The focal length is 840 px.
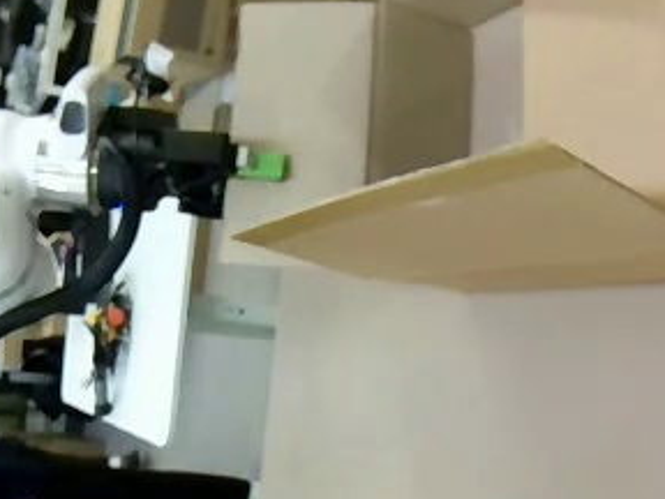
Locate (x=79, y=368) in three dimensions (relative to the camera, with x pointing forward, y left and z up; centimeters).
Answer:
(225.4, 70.3, -32.5)

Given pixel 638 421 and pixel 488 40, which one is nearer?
pixel 638 421

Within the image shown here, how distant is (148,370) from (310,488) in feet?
3.01

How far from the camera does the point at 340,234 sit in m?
0.57

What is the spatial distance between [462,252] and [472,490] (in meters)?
0.24

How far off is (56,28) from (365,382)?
15.606 ft

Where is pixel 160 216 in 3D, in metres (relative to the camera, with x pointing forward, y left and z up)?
(1.851, 0.381, 0.078)

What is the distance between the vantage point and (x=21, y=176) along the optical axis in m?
0.71

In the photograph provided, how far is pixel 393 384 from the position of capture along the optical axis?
81.3 centimetres

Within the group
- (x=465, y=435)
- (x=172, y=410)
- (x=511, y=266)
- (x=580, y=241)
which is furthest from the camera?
(x=172, y=410)

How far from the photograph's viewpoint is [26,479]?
103.73 inches

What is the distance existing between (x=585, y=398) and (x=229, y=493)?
8.646 feet

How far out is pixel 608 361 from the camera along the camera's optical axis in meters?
0.57

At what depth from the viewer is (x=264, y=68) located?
0.74 m

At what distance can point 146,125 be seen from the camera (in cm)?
71.4

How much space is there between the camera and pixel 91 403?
212.0 cm

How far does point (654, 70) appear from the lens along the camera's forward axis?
42.6cm

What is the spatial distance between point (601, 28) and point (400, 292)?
42.0 cm

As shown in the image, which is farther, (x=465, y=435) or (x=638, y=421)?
(x=465, y=435)

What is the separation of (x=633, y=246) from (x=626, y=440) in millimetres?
166

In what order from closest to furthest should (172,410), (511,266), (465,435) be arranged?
(511,266) < (465,435) < (172,410)

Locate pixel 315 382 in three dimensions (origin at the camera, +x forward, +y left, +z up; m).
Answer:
(0.958, 0.019, -0.152)
